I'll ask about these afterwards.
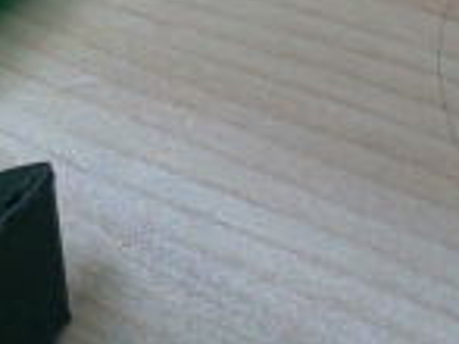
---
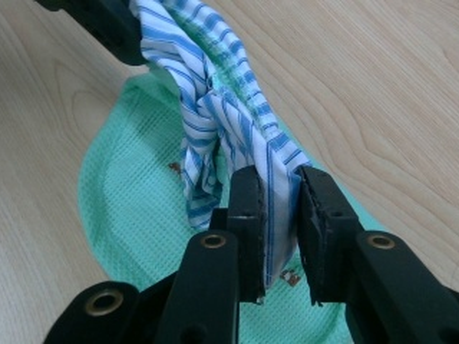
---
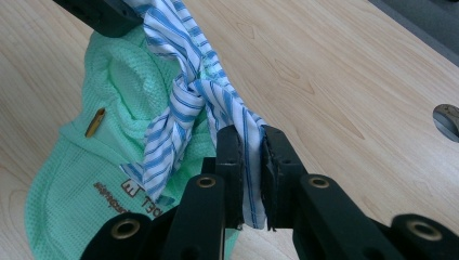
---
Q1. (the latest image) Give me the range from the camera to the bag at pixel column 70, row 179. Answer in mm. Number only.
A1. 191

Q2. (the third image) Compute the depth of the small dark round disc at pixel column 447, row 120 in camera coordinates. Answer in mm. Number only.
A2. 265

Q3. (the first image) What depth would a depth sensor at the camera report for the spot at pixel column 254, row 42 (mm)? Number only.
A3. 118

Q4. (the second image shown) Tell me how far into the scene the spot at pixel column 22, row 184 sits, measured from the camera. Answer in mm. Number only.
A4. 182

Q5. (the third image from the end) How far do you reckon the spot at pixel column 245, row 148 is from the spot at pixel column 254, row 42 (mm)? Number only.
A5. 21

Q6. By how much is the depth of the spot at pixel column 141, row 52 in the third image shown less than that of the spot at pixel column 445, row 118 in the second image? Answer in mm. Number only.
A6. 84

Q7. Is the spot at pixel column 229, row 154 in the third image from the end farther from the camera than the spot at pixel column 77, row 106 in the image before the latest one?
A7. nope

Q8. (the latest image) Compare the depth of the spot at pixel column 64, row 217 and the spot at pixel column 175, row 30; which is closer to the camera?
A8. spot at pixel column 175, row 30

